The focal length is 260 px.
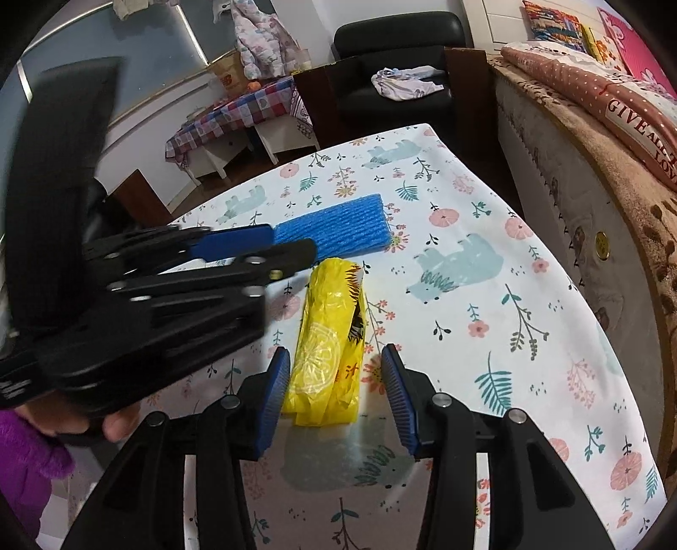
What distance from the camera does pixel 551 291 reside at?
113mm

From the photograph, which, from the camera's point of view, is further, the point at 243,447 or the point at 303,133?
the point at 303,133

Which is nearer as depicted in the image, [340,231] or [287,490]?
[287,490]

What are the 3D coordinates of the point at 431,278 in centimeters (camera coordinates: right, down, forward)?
(5.7, -0.6, 15.0)

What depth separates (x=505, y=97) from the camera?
0.597 meters

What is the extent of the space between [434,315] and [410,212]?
0.298 ft

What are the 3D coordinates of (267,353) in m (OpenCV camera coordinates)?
(-0.043, 0.040, 0.154)

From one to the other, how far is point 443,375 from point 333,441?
63 millimetres

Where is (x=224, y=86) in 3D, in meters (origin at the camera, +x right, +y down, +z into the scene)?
(-0.816, -1.450, 1.322)

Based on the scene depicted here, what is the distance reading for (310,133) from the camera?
125.7 cm

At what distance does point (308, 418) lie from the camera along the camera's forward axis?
0.355 feet

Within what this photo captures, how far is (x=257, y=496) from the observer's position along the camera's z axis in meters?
0.099

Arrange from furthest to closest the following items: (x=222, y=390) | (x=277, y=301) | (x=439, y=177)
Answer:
1. (x=439, y=177)
2. (x=277, y=301)
3. (x=222, y=390)

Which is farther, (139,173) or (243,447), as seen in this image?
(139,173)

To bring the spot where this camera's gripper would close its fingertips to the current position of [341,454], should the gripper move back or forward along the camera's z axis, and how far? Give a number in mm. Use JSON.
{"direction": "back", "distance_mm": 24}

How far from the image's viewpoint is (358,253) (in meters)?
0.179

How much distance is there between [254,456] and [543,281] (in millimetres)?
165

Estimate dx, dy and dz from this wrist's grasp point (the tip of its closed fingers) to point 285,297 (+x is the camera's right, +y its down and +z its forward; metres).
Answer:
(-0.037, -0.030, 0.048)

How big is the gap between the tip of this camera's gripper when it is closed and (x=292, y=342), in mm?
37

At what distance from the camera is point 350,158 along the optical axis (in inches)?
10.26

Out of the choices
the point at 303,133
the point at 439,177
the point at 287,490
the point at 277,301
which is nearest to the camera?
the point at 287,490

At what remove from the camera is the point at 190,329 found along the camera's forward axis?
64 millimetres

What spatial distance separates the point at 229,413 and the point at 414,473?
83 mm

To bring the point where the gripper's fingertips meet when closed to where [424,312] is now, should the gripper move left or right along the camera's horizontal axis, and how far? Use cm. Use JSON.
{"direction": "right", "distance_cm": 4.7}

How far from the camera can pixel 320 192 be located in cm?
24.2

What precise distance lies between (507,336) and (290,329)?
0.127m

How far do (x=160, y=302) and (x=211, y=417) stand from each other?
3.9 centimetres
